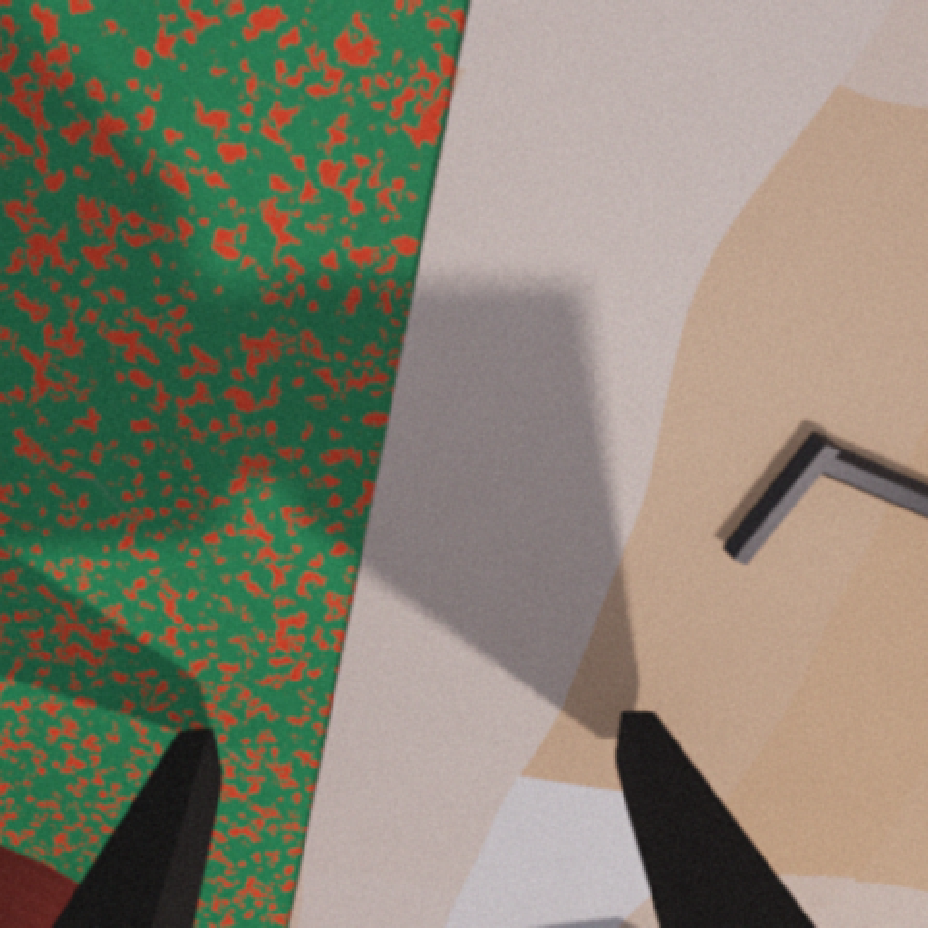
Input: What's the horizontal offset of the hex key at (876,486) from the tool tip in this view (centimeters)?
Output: For the fingers to line up with the hex key at (876,486), the hand should shift 5.7 cm right.
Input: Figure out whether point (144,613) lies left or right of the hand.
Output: The lateral correction needed for point (144,613) is to the left.
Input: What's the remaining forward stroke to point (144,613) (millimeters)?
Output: Along the tool axis, point (144,613) sits beyond the tool tip by 6 mm.
